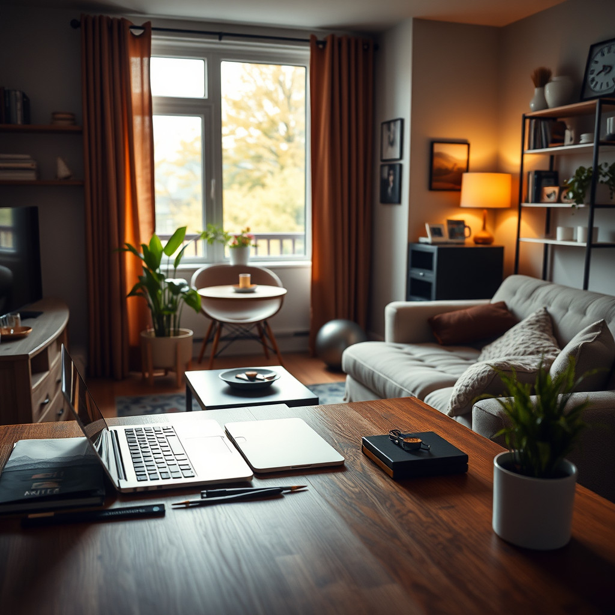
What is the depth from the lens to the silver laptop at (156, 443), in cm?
122.6
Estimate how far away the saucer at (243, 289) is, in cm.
448.8
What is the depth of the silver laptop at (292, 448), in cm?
133.4
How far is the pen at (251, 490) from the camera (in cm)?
112.1
